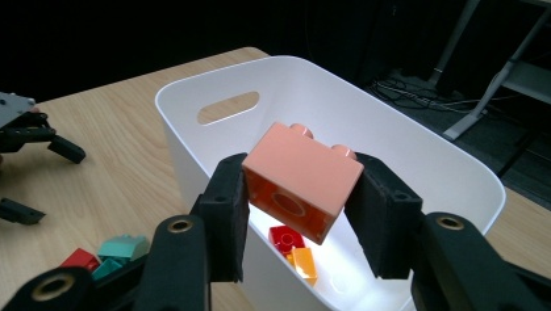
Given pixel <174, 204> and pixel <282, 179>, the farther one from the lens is pixel <174, 204>.
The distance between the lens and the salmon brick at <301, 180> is 0.09 m.
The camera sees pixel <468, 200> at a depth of 0.23 m.
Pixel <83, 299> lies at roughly 0.05 m from the camera.
